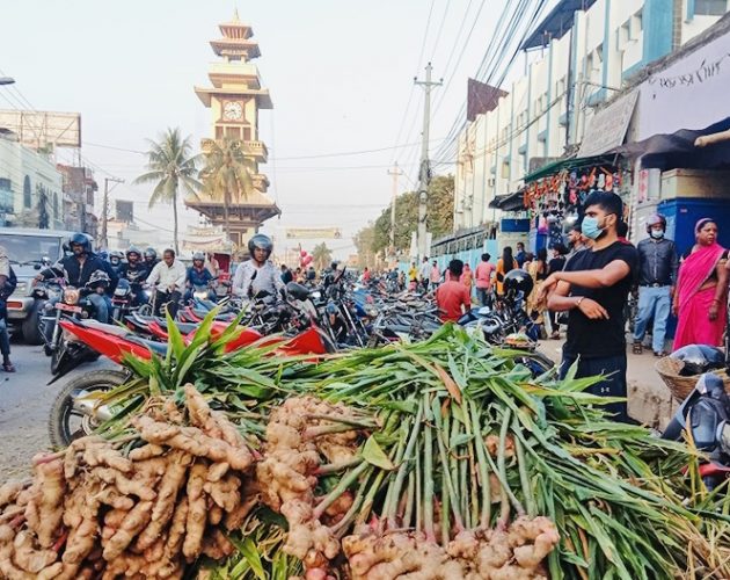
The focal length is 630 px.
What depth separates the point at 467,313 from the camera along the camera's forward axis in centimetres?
677

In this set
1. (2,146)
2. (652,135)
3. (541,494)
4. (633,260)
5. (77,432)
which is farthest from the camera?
(2,146)

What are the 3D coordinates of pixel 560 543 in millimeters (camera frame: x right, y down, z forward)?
(481, 623, 1561)

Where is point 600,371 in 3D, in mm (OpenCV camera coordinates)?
(1251, 433, 3361)

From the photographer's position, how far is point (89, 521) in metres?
1.51

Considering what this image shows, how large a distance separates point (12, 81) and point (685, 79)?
15.3 meters

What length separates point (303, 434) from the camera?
178 centimetres

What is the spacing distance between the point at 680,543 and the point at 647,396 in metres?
3.94

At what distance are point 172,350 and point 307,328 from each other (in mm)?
2580

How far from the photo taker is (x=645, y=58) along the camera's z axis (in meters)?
14.0

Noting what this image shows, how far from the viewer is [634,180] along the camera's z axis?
959 centimetres

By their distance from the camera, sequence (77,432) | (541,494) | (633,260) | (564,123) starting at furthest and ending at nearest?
(564,123) > (77,432) > (633,260) > (541,494)

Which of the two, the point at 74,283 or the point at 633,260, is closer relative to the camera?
the point at 633,260

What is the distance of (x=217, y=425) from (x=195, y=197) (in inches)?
1928

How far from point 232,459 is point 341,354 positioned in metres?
1.09

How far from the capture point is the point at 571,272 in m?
3.39

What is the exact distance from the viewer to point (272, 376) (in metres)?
2.40

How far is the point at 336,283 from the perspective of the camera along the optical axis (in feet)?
29.2

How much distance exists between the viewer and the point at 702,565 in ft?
5.38

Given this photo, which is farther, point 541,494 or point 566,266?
point 566,266

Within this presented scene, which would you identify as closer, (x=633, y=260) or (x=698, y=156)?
(x=633, y=260)

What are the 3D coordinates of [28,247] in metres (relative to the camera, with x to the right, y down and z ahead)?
(-5.96, -0.75, 11.23)

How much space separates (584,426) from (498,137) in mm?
32711
